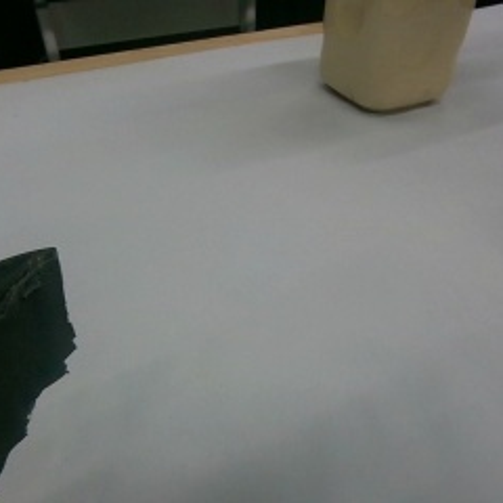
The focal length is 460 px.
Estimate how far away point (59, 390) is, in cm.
16.3
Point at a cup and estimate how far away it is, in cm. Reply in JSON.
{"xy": [395, 51], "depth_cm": 30.3}
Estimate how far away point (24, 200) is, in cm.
25.0
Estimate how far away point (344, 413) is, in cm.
15.9
